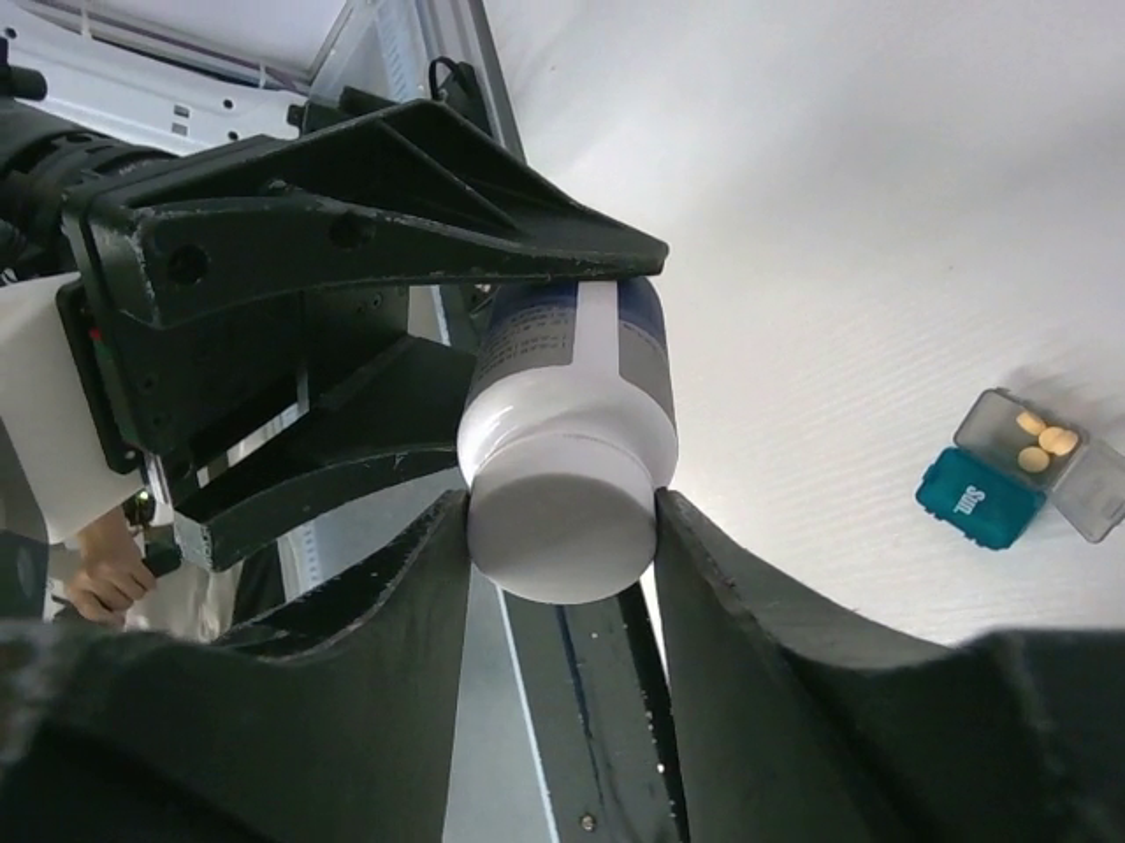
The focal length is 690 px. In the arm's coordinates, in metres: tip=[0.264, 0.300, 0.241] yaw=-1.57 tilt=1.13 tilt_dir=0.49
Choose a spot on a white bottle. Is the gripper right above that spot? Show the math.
White bottle: at (568, 448)
Where the gripper would land: (564, 503)
Gap right in the image: about 0.013 m
Gap up in the image: about 0.012 m
Image right, in the arm's axes = (cos(yaw), sin(yaw)) = (cos(-1.57), sin(-1.57)) = (0.001, -1.000)
Image up, in the arm's axes = (-sin(yaw), cos(yaw)) = (1.000, 0.001)
Move = gap right * image right + gap up * image up = 0.013 * (0.001, -1.000) + 0.012 * (1.000, 0.001) = (0.012, -0.013) m
New position = tip + move = (0.264, 0.300) + (0.012, -0.013) = (0.276, 0.287) m
Distance to move = sqrt(0.012^2 + (-0.013)^2) = 0.018 m
Lined up (within 0.02 m)? 0.018 < 0.02, so yes
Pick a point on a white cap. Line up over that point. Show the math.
White cap: at (559, 504)
Where the gripper would land: (564, 503)
Gap right in the image: about 0.010 m
Gap up in the image: about 0.001 m
Image right, in the arm's axes = (cos(yaw), sin(yaw)) = (cos(-1.57), sin(-1.57)) = (0.001, -1.000)
Image up, in the arm's axes = (-sin(yaw), cos(yaw)) = (1.000, 0.001)
Move = gap right * image right + gap up * image up = 0.010 * (0.001, -1.000) + 0.001 * (1.000, 0.001) = (0.001, -0.010) m
New position = tip + move = (0.264, 0.300) + (0.001, -0.010) = (0.265, 0.290) m
Distance to move = sqrt(0.001^2 + (-0.010)^2) = 0.010 m
Lined up before moving (within 0.02 m)? 0.010 < 0.02, so yes
